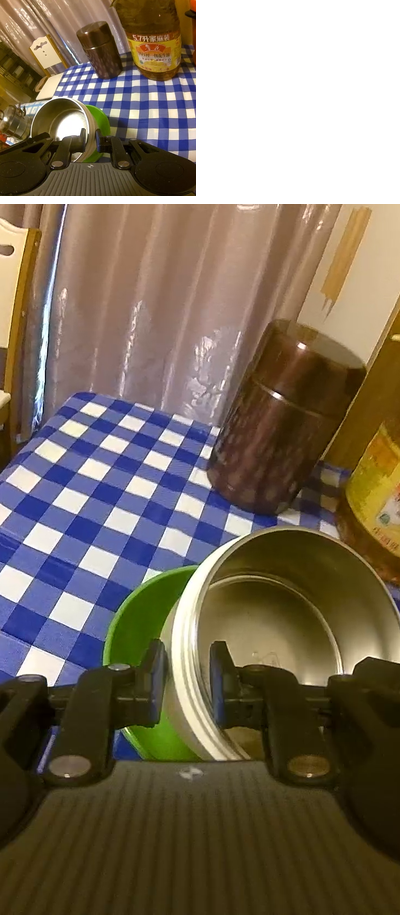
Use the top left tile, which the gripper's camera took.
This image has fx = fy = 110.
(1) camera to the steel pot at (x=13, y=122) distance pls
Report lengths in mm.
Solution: 679mm
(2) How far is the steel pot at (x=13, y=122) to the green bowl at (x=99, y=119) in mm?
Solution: 795mm
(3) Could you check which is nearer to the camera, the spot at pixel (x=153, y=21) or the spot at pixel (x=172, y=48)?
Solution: the spot at pixel (x=153, y=21)
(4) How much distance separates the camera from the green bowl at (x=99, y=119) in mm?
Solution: 241mm
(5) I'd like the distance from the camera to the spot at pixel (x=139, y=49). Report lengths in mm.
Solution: 263mm
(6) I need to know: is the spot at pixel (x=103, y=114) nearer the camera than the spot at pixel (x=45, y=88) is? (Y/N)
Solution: Y
